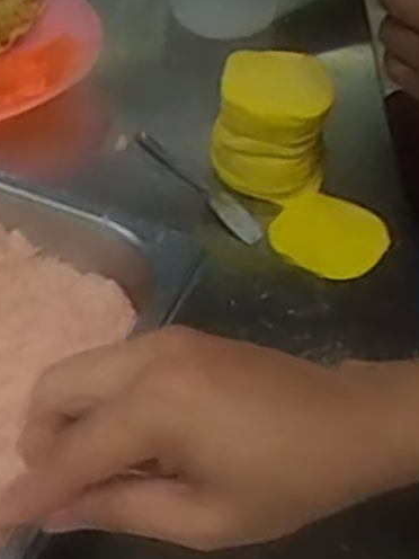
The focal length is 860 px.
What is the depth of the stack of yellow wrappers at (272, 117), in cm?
61.3
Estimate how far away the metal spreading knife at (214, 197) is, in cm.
61.8
